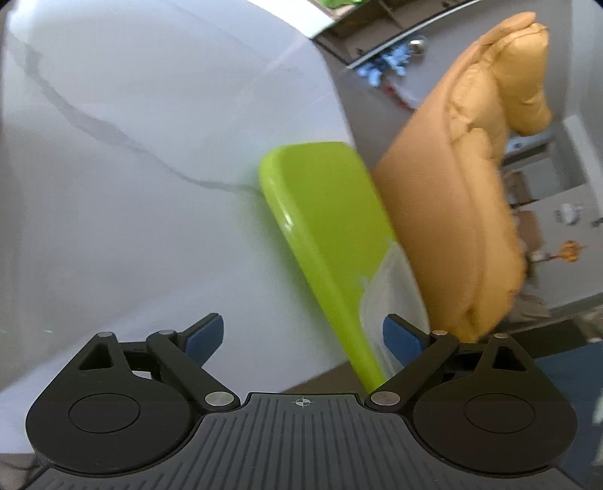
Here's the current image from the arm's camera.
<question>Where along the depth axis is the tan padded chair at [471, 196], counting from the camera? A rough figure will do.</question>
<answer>About 20 inches from the camera.</answer>
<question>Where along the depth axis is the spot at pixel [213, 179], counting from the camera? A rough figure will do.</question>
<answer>About 8 inches from the camera.</answer>
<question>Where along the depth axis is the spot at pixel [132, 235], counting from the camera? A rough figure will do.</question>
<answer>About 6 inches from the camera.</answer>
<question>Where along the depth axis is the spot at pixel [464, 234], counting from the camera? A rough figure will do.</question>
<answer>About 20 inches from the camera.</answer>
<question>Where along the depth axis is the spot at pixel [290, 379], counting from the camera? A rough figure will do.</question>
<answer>About 8 inches from the camera.</answer>
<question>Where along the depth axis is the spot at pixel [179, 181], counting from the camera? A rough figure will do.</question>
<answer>About 7 inches from the camera.</answer>
